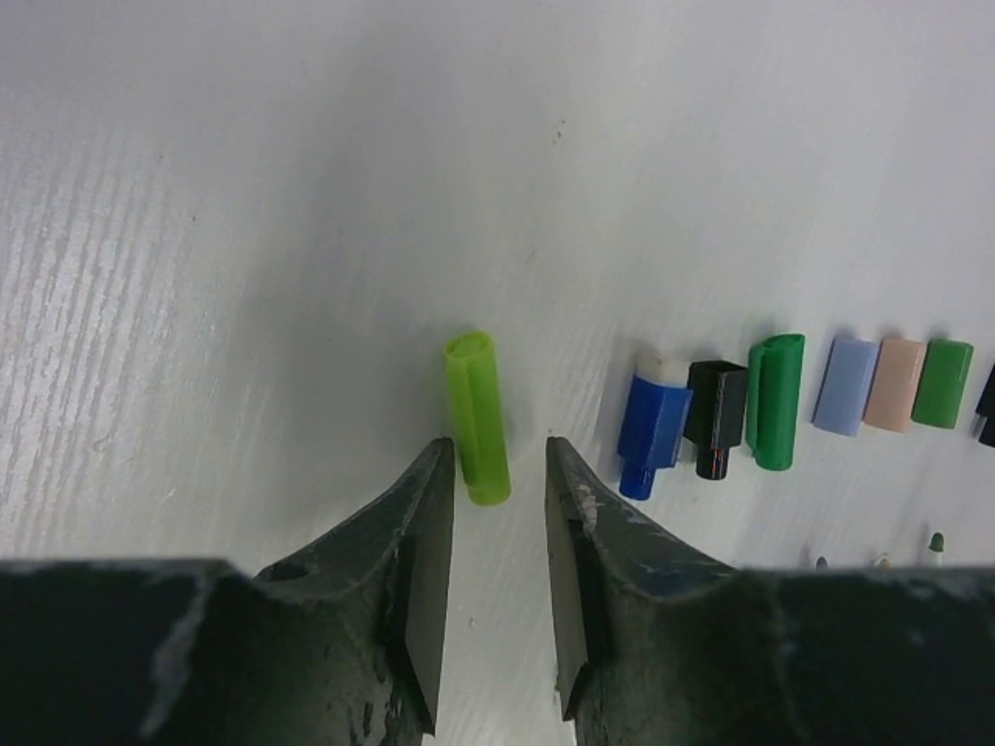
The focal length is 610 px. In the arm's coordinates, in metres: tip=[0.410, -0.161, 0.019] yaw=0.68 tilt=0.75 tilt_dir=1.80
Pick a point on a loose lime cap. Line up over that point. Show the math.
Loose lime cap: at (479, 415)
Going straight down, the gripper lands at: (497, 450)
Gap right in the picture ≈ -0.005 m
Gap up in the picture ≈ 0.011 m
Picture right, in the arm's axes = (cos(yaw), sin(yaw)) = (cos(0.68), sin(0.68)) = (0.778, 0.629)
Picture up, in the arm's axes = (-sin(yaw), cos(yaw)) = (-0.629, 0.778)
Move = gap right × picture right + gap up × picture up = -0.005 × (0.778, 0.629) + 0.011 × (-0.629, 0.778) = (-0.011, 0.005) m
New position = tip + move = (0.410, -0.161) + (-0.011, 0.005) = (0.399, -0.156) m
Length of the move = √((-0.011)² + 0.005²) = 0.012 m
Lined up to begin with (within 0.02 m)? 0.012 < 0.02, so yes
